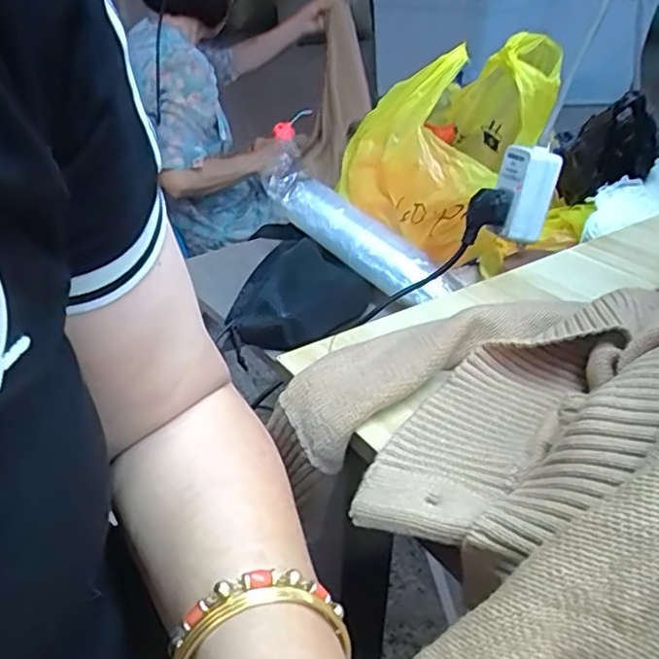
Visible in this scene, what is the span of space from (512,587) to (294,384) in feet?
0.607

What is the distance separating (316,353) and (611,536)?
0.795ft

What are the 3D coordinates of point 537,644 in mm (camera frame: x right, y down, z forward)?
(77, 116, 234)

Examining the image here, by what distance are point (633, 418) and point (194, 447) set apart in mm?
193

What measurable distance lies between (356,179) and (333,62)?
0.881 meters

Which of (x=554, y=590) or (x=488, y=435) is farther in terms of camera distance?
(x=488, y=435)

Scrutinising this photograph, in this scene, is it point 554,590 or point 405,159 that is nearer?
point 554,590

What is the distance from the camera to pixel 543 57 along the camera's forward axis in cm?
75.7

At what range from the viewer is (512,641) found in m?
0.235

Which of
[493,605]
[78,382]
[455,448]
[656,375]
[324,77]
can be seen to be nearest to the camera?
[78,382]

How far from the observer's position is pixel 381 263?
2.570ft

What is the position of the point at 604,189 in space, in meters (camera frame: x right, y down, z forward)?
(0.312, -0.160, 0.725)

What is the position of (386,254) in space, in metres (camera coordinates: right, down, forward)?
(0.070, -0.093, 0.789)

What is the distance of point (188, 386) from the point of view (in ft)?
0.932

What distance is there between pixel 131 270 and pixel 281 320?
1.578 feet

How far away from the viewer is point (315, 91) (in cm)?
166.3

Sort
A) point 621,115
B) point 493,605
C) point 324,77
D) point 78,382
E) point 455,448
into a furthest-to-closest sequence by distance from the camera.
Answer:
point 324,77
point 621,115
point 455,448
point 493,605
point 78,382

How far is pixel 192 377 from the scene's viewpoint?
286 mm

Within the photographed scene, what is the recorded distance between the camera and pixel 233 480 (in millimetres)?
259

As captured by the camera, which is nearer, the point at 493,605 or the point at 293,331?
the point at 493,605

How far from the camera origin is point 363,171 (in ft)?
2.852

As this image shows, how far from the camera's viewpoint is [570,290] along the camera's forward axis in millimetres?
490

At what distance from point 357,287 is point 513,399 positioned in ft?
1.515
